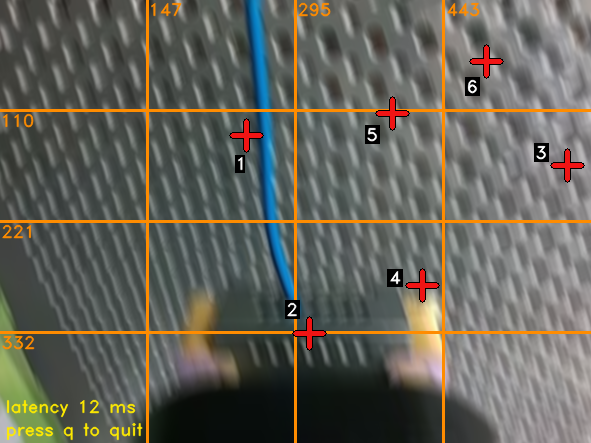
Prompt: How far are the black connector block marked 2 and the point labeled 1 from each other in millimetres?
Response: 174 mm.

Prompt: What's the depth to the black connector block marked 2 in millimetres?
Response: 112 mm.

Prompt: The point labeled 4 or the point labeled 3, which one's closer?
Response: The point labeled 3.

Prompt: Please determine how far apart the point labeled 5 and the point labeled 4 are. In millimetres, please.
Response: 101 mm.

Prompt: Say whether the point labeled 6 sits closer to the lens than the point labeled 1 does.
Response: Yes.

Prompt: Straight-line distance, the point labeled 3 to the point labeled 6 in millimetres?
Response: 62 mm.

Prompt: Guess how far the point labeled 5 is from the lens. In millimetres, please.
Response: 251 mm.

